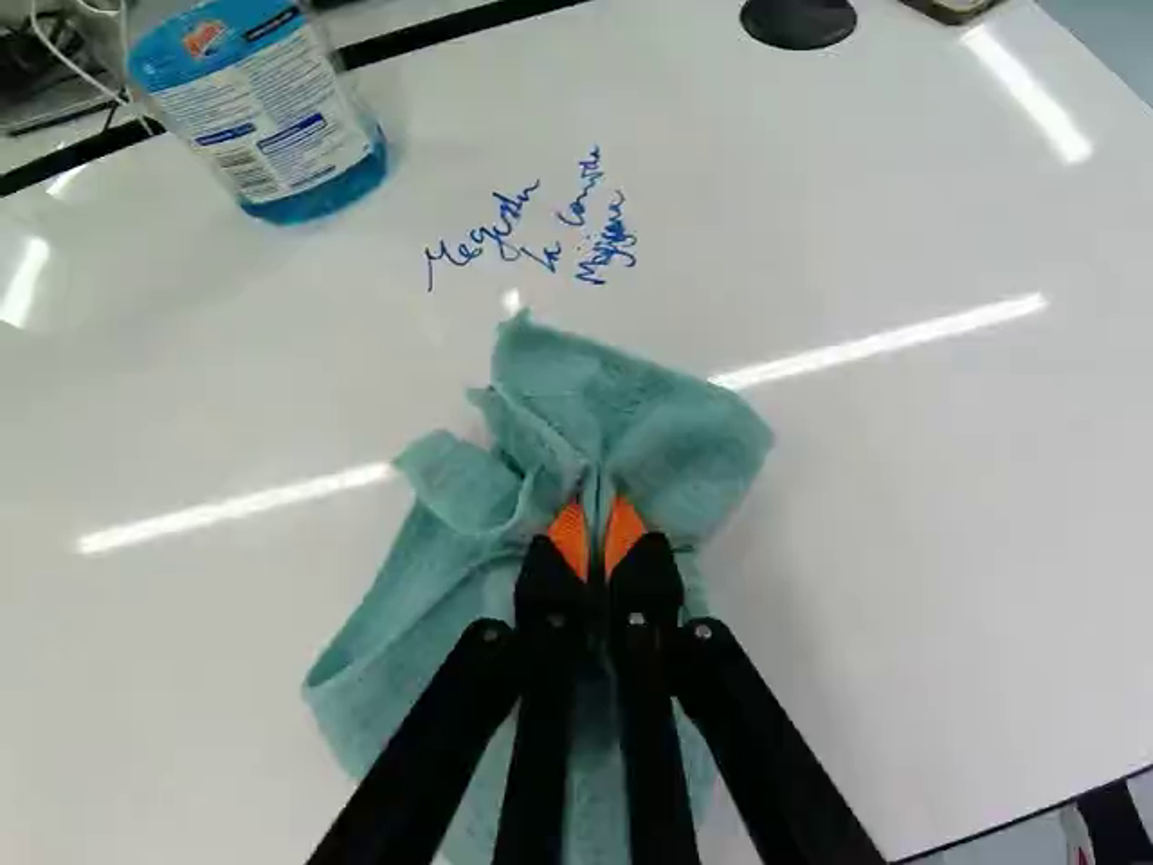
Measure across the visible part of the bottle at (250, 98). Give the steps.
Physical size ≈ 10.2 cm
Opposite edges: (188, 145), (324, 44)
Apparent size = √((324 - 188)² + (145 - 44)²) = 169 px
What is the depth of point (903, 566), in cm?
19.6
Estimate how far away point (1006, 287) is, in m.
0.239
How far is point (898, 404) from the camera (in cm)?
22.2
